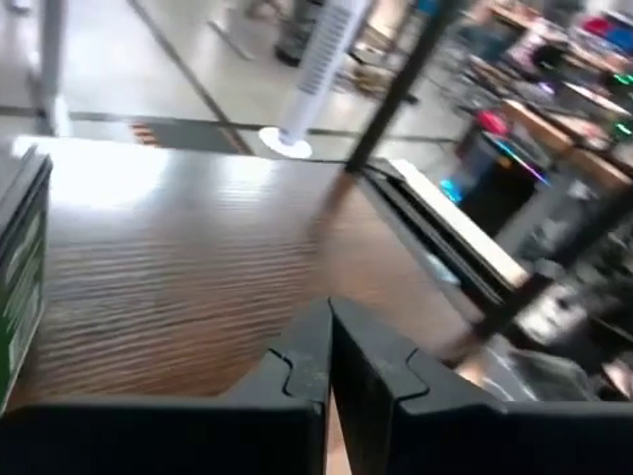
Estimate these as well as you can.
Does pixel (98, 87) or pixel (280, 79) sit farther from the camera?
Pixel (280, 79)
Work out how far pixel (102, 37) is from the camera's viewpoint. In metres, please.
2.59 m
dist pixel (102, 37) to pixel (70, 133)? In metres, please.
1.29 m
Tell me the distance between the camera and pixel (79, 67). In metres, please.
2.20 m
How far from the camera would you say pixel (70, 133) is? In metres, please.
1.68 m
Distance of pixel (280, 79) relative to pixel (79, 67)? In metres, please.
1.59 m
